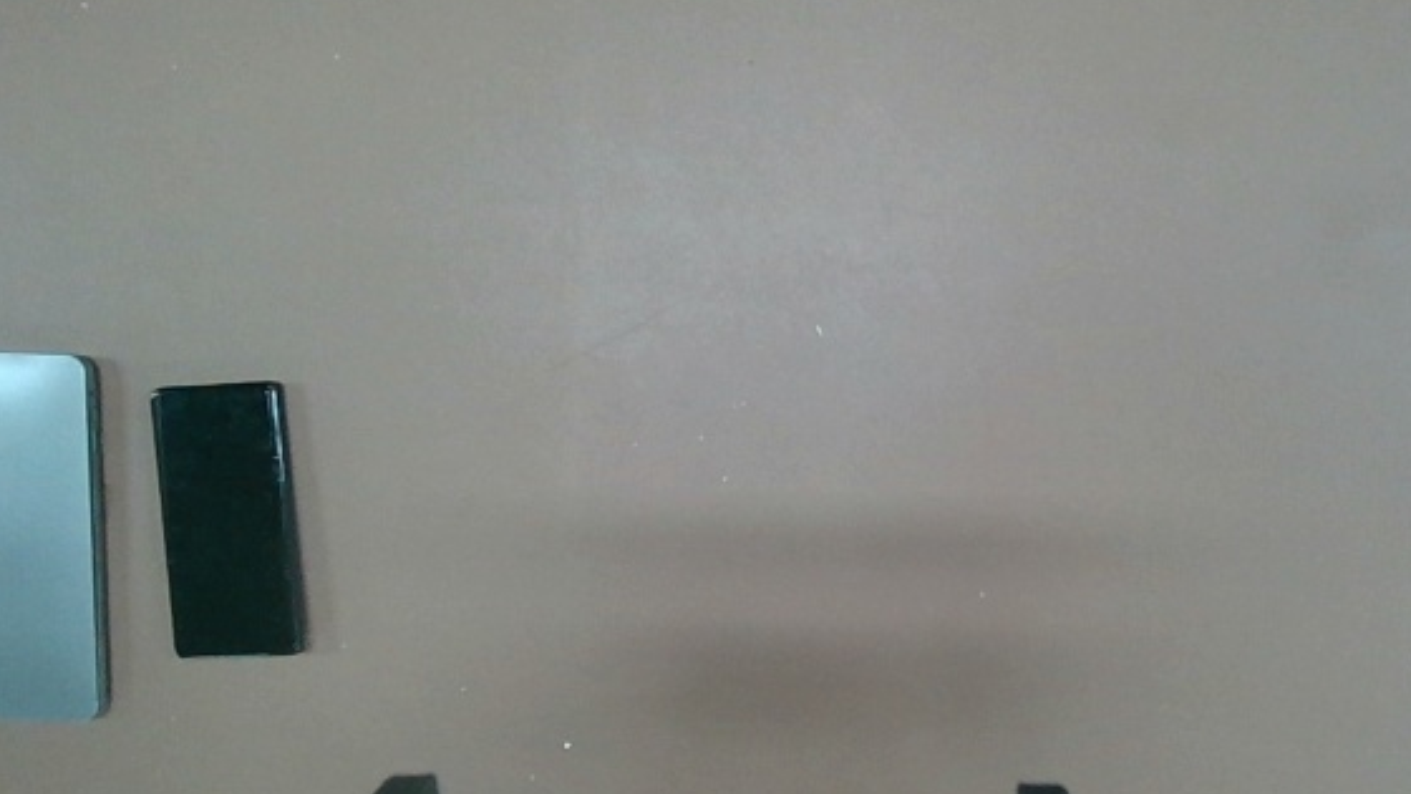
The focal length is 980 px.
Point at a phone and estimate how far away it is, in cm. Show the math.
Position in the image: (230, 517)
Edge pixels: (216, 384), (242, 653)
Size in pixels = sqrt((242 - 216)^2 + (653 - 384)^2) = 270 px
Physical size ≈ 15.6 cm
Depth = focal length * physical size / size in pixels = 980 * 15.6 / 270 = 56.6 cm
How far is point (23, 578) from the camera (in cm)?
56.0
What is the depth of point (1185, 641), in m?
0.573
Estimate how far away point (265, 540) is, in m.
0.557
